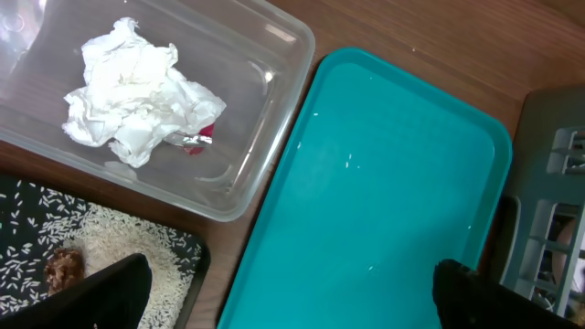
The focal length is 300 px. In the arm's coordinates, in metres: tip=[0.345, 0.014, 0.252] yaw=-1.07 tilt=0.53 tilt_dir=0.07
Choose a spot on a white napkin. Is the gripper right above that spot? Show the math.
White napkin: at (139, 103)
Going straight down, the gripper lands at: (248, 209)
Error right in the picture: about -0.097 m
Error up in the picture: about 0.094 m
Picture right, in the arm's axes = (cos(yaw), sin(yaw)) = (cos(-1.07), sin(-1.07)) = (0.480, -0.877)
Picture up, in the arm's axes = (-sin(yaw), cos(yaw)) = (0.877, 0.480)
Move = error right * picture right + error up * picture up = -0.097 * (0.480, -0.877) + 0.094 * (0.877, 0.480) = (0.036, 0.130) m
Target = tip + move = (0.345, 0.014) + (0.036, 0.130) = (0.381, 0.144) m
Length of the move = sqrt(0.036^2 + 0.130^2) = 0.135 m
Lined up (within 0.02 m)? 0.135 >= 0.02, so no
